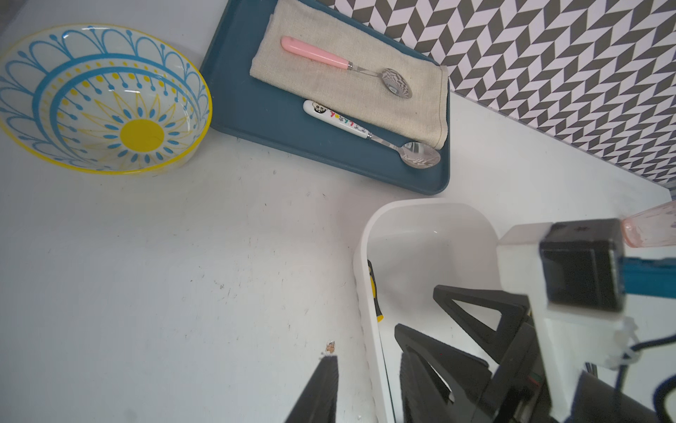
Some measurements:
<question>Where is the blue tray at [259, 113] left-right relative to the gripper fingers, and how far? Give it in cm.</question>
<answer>11.2 cm to the left</answer>
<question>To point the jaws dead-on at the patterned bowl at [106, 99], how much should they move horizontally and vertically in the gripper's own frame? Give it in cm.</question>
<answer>23.5 cm to the left and 8.5 cm up</answer>
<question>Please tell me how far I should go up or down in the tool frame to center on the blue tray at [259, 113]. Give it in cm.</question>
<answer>7.0 cm up</answer>
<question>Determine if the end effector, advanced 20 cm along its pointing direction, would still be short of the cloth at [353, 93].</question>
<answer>yes</answer>
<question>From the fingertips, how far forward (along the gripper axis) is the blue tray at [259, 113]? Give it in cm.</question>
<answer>24.8 cm</answer>
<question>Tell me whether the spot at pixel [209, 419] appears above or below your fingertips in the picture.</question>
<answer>below</answer>
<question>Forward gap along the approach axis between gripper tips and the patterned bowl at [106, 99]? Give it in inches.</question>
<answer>7.5 in</answer>
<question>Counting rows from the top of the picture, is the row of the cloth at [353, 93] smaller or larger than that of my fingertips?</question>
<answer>smaller</answer>
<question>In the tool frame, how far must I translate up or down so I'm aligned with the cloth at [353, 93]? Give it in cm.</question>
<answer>9.0 cm up</answer>
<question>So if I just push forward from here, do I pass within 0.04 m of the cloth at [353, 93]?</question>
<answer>no</answer>
